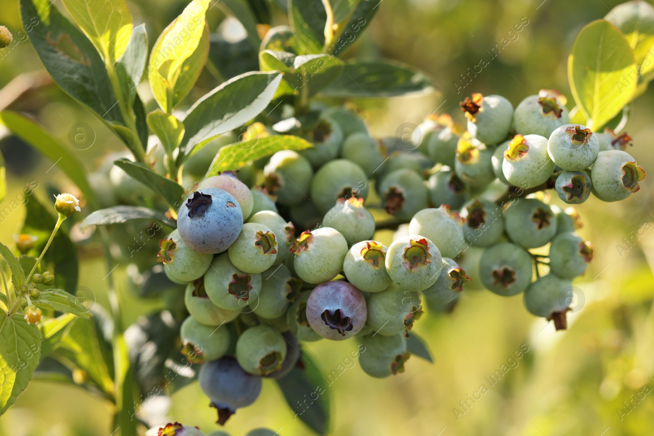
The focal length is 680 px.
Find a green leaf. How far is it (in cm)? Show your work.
Position in the image: (379, 79)
Opposite edges: (322, 90), (430, 79)
Span in the image = √((430 - 322)² + (90 - 79)²) = 109 px
True span ≈ 2.9 cm
Distance from the camera = focal length · true span / span in the image = 680 · 2.9 / 109 = 18.1 cm
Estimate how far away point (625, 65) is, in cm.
15.2
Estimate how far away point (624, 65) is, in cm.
15.2
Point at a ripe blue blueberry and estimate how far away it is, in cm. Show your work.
Position in the image: (210, 220)
Opposite edges: (190, 246), (248, 191)
Span in the image = √((248 - 190)² + (246 - 191)²) = 80 px
True span ≈ 1.5 cm
Distance from the camera = focal length · true span / span in the image = 680 · 1.5 / 80 = 12.8 cm
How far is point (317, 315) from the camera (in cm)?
12.9
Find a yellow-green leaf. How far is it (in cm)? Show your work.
Position in the image: (601, 72)
Opposite edges: (600, 19), (601, 124)
Span in the image = √((601 - 600)² + (124 - 19)²) = 105 px
True span ≈ 2.4 cm
Distance from the camera = focal length · true span / span in the image = 680 · 2.4 / 105 = 15.5 cm
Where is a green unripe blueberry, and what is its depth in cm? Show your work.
Position in the image: (231, 285)
Opposite edges: (209, 269), (256, 304)
Span in the image = √((256 - 209)² + (304 - 269)²) = 59 px
True span ≈ 1.1 cm
Distance from the camera = focal length · true span / span in the image = 680 · 1.1 / 59 = 12.7 cm
